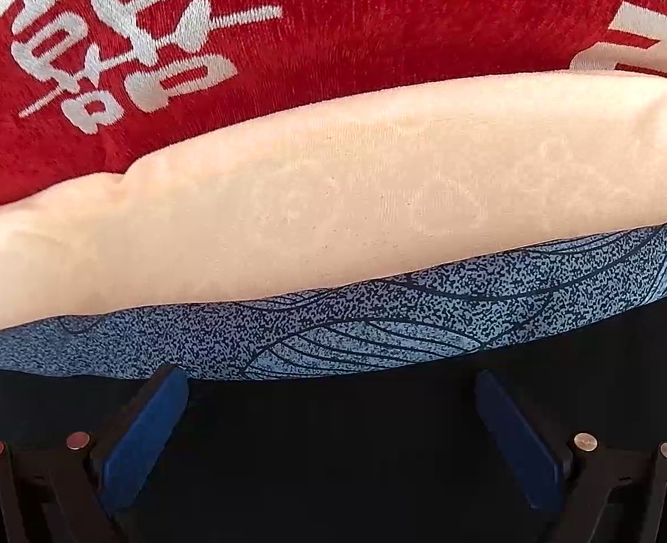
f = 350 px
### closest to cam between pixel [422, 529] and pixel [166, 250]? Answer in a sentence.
When pixel [422, 529] and pixel [166, 250] are compared by distance to the camera, the closer is pixel [422, 529].

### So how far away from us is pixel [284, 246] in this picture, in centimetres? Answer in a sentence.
Relative to the camera, pixel [284, 246] sits at a depth of 14.1 centimeters.

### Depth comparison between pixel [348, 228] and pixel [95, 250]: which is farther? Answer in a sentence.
Depth comparison of pixel [348, 228] and pixel [95, 250]: the farther is pixel [95, 250].

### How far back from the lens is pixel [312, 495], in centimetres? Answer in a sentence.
From the viewpoint of this photo, pixel [312, 495] is 12.6 centimeters away.

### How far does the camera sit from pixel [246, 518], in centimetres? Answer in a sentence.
Pixel [246, 518] sits 12.4 centimeters from the camera.

